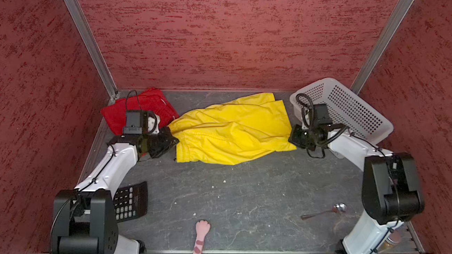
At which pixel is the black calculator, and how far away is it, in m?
(137, 201), 0.860 m
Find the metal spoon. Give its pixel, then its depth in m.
(339, 208), 0.854 m
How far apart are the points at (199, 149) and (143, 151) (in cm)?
30.0
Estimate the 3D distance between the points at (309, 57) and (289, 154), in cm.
44.2
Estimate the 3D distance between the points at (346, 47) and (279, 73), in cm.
29.7
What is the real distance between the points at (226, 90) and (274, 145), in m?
0.420
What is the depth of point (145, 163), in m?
0.989
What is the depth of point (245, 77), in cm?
120.4
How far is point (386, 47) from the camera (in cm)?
105.5
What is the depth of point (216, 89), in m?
1.271
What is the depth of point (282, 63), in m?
1.140
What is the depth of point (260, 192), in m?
0.917
